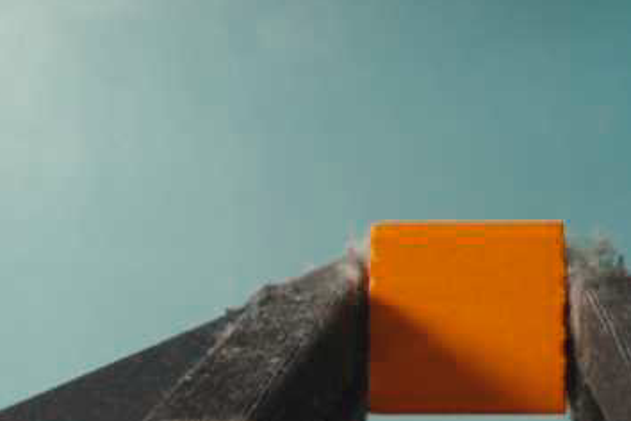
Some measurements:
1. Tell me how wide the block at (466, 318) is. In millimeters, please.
The block at (466, 318) is approximately 23 millimeters in width.
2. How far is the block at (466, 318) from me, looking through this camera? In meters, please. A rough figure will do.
The block at (466, 318) is at a depth of 0.14 meters.
